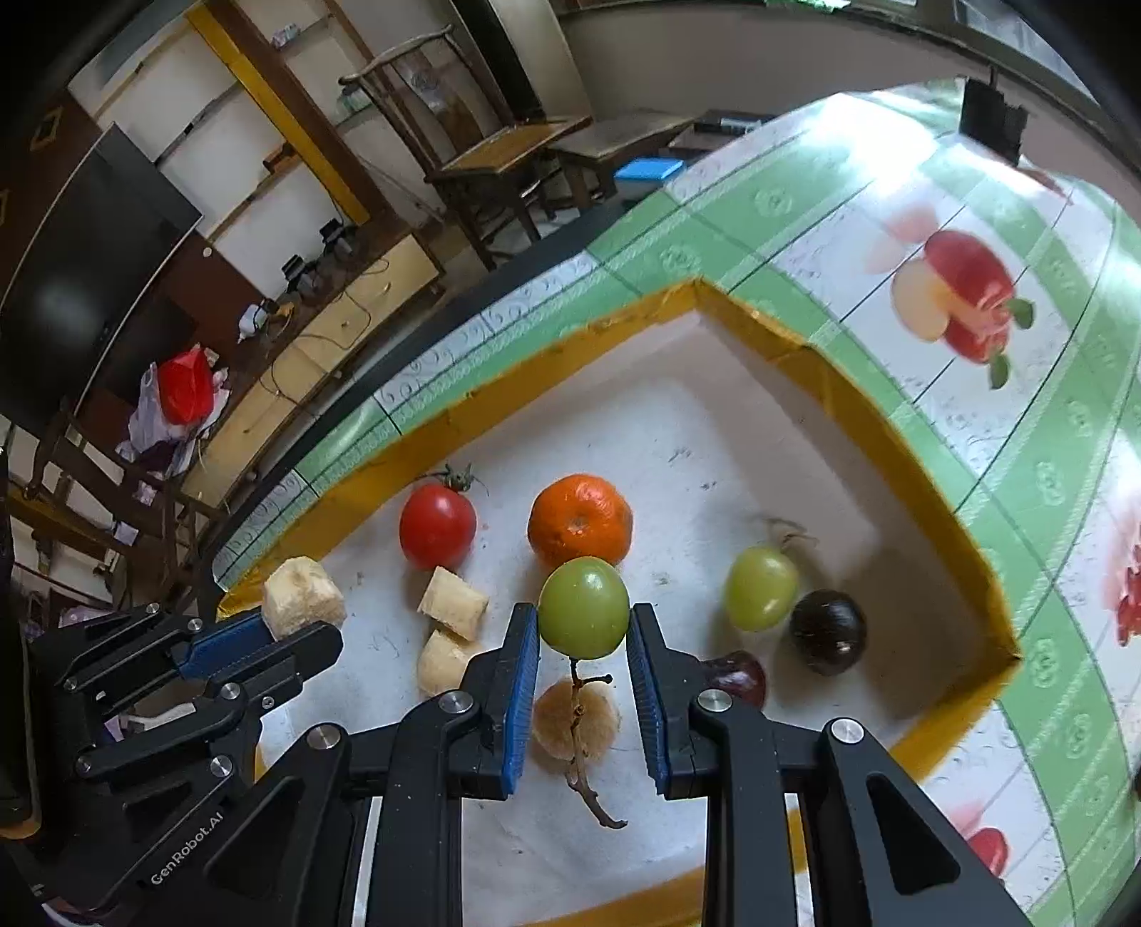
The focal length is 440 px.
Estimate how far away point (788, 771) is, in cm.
6.3
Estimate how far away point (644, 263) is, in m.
0.198
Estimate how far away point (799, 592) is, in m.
0.137
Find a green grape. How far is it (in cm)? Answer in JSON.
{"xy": [584, 603], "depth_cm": 11.2}
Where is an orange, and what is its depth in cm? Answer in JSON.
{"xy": [580, 516], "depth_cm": 14.0}
